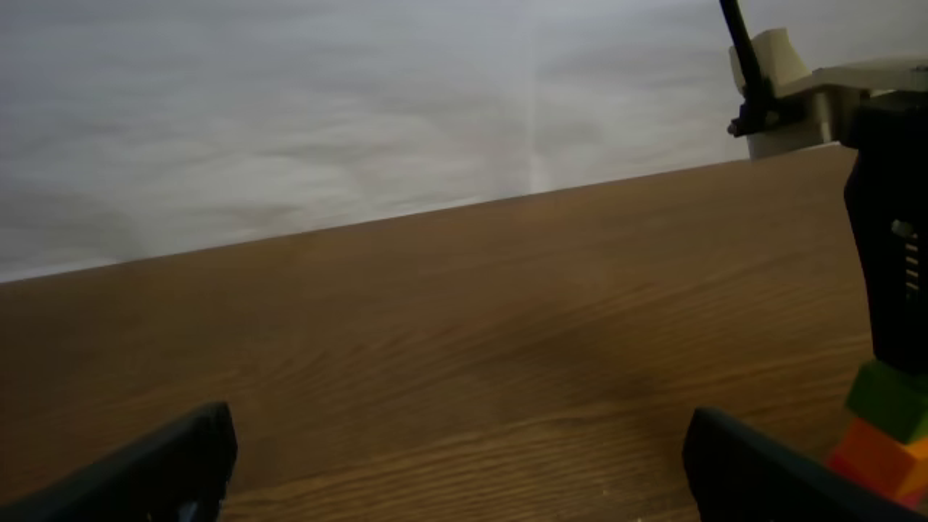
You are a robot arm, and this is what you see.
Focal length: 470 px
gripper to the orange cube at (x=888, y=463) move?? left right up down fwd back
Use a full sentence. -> The displacement from the fingertips to the orange cube at (x=888, y=463) in the end-effector frame is 8.0 inches to the right, 4.4 inches down and 3.9 inches forward.
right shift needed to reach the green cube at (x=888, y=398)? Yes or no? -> Yes.
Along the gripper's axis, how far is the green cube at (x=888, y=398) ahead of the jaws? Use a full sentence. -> Looking down the gripper's axis, the fingertips are behind the green cube at (x=888, y=398) by 4.2 inches.
